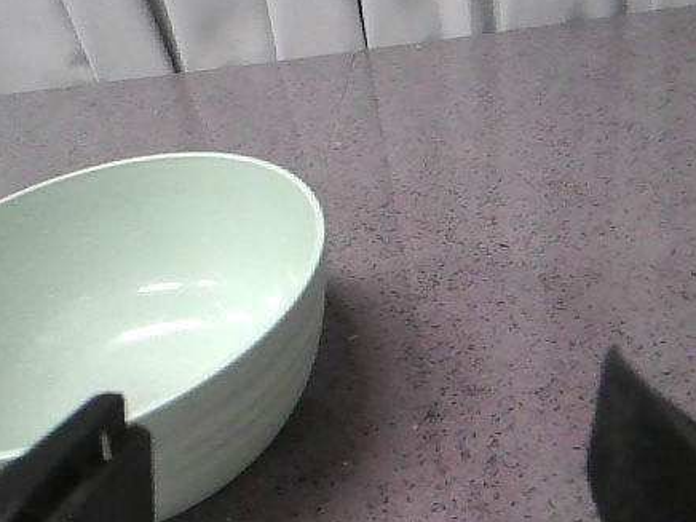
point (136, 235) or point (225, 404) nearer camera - point (225, 404)
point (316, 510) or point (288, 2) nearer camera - point (316, 510)
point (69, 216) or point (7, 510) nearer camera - point (7, 510)
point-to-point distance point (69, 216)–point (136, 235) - 3.4 centimeters
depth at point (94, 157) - 66.2 centimeters
